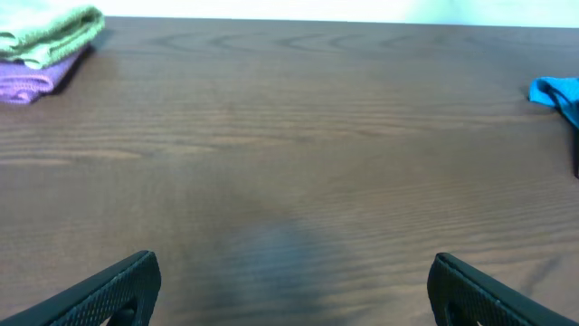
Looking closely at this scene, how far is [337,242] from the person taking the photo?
0.254 m

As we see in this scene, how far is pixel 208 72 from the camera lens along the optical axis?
1.359ft

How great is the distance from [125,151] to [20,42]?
0.162 metres

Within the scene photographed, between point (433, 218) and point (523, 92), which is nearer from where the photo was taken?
point (433, 218)

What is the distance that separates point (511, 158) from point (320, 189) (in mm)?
256

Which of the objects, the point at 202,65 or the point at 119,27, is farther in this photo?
the point at 119,27

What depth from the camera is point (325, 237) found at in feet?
0.837

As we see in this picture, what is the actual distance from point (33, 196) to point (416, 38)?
65.5 centimetres

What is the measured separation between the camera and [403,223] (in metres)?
0.276

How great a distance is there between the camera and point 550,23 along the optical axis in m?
0.766

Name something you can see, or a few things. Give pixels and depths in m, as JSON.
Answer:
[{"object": "folded lime-green cloth", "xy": [50, 33], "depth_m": 0.335}]

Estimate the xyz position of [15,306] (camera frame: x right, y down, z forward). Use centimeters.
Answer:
(-18.2, 9.4, 19.3)

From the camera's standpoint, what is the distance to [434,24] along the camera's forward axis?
26.23 inches

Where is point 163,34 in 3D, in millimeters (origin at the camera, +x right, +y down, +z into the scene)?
(-210, -211, 477)

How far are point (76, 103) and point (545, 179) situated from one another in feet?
1.823

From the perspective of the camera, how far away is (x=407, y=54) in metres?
0.536

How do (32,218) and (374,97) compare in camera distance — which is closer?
(32,218)

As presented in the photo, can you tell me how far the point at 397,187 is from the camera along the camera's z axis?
306mm
